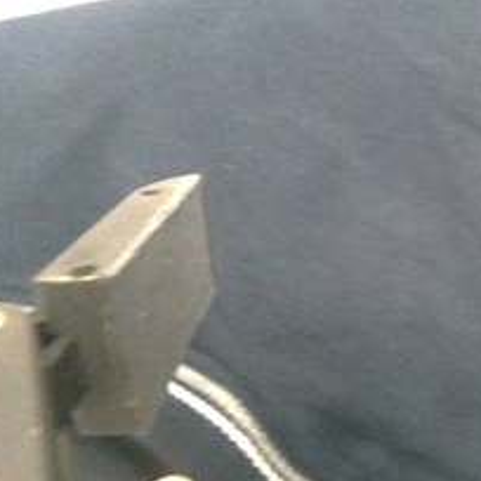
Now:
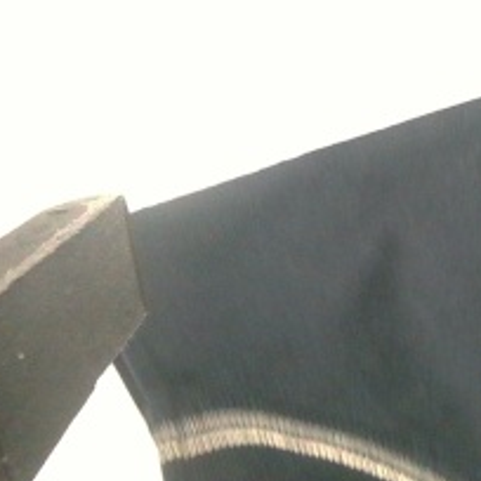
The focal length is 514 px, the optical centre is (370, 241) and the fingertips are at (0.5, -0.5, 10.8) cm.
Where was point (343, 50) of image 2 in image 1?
out of view
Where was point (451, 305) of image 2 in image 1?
[180, 167]
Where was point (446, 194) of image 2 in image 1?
[191, 63]
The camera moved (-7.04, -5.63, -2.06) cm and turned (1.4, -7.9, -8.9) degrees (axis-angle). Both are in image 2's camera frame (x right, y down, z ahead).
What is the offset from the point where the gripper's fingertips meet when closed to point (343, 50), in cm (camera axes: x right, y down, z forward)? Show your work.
Same point in image 1: out of view, so can't triangulate
Estimated depth ≈ 30.7 cm
Right of the camera = (x - centre x) × depth / focal length = (343 - 370) × 30.7 / 514 = -1.6 cm
Down from the camera = (y - centre y) × depth / focal length = (50 - 241) × 30.7 / 514 = -11.4 cm
Offset = (right, down, depth) - fingertips = (-1.6, -11.4, 30.7) - (0.5, -0.5, 10.8) = (-2.1, -10.9, 19.9) cm
Would closing now pinch that exact spot? no
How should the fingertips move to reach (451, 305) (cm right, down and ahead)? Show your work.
Same point in image 1: (180, 167)
Lens distortion: small
Without the rotation = (180, 167) rotated by (-1.4, 7.9, 8.9) degrees = (269, 160)
Parallax in x = 269 - 451 = -182 px
Pixels from centre = 269 - 370 = -101 px
Depth = (focal length × move right - pixels from centre × move ahead) / parallax = (514 × (-7.04) - (-101) × (-2.06)) / (-182) = (-3618.56 - 208.06) / (-182) = -3826.62 / (-182) = 21.0 cm
Right of the camera = (x - centre x) × depth / focal length = (451 - 370) × 21.0 / 514 = 3.3 cm
Down from the camera = (y - centre y) × depth / focal length = (305 - 241) × 21.0 / 514 = 2.6 cm
Offset = (right, down, depth) - fingertips = (3.3, 2.6, 21.0) - (0.5, -0.5, 10.8) = (2.8, 3.1, 10.2) cm
Would closing now pinch that exact spot? no
